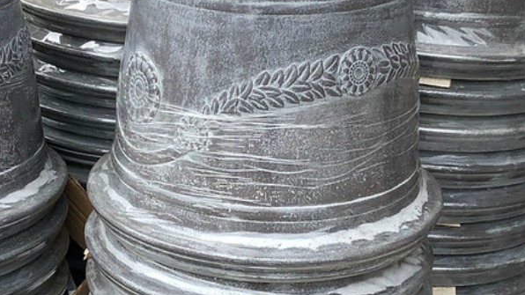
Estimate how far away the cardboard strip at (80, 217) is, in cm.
267.0
